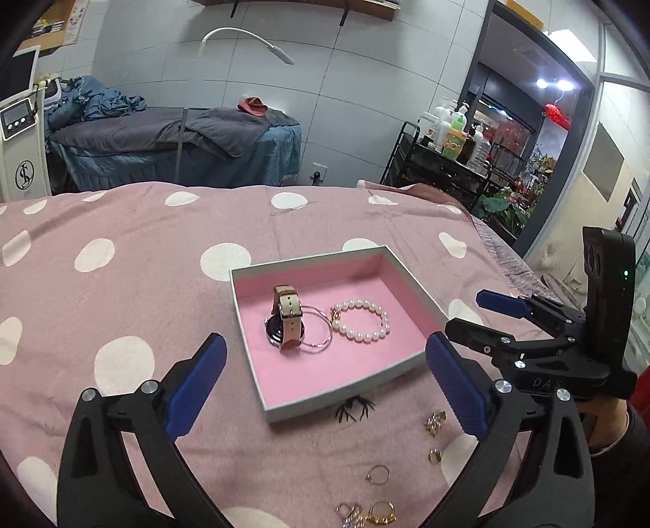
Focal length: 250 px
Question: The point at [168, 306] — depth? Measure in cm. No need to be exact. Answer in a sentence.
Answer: The point at [168, 306] is at a depth of 23 cm.

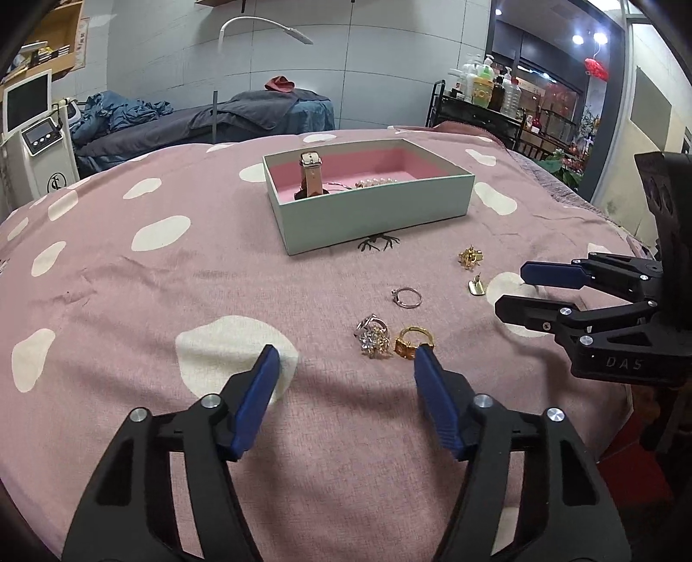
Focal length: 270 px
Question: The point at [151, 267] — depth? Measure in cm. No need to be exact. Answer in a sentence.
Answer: The point at [151, 267] is at a depth of 18 cm.

